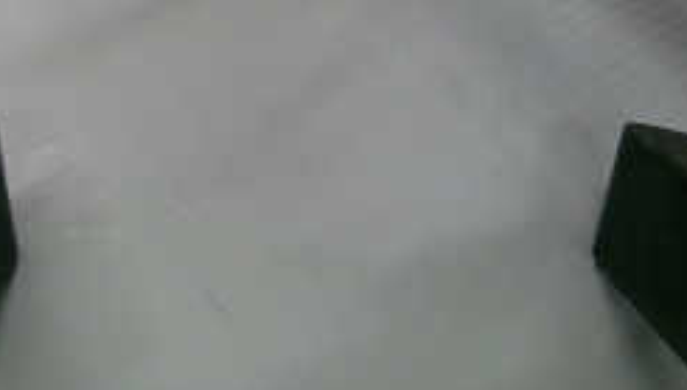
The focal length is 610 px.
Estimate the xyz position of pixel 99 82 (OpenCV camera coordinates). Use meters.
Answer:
(-0.057, -0.026, 0.134)

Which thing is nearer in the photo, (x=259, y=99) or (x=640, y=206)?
(x=640, y=206)

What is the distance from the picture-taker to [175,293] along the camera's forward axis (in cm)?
12.2

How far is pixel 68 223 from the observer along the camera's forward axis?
123mm

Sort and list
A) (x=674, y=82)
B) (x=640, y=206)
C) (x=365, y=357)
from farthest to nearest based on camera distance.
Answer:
(x=674, y=82), (x=365, y=357), (x=640, y=206)

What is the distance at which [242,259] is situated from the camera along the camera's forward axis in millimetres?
127

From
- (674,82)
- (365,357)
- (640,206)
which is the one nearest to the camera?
(640,206)

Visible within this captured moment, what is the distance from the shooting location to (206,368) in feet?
0.390

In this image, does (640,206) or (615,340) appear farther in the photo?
(615,340)

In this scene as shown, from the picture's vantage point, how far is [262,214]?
0.427ft

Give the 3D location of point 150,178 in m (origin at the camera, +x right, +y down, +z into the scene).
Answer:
(-0.042, -0.004, 0.129)

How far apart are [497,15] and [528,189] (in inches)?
1.80

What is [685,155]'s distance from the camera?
95 millimetres

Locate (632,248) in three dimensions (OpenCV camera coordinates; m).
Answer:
(0.046, 0.008, 0.104)

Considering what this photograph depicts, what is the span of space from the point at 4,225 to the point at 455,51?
108 millimetres

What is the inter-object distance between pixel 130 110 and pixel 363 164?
2.13 inches

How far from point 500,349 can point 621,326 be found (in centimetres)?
2.4

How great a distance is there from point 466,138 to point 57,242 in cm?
9.3

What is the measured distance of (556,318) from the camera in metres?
0.134

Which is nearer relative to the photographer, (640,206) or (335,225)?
(640,206)

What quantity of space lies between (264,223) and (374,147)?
0.030 m

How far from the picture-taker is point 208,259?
4.94 inches

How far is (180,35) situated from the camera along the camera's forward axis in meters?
0.141
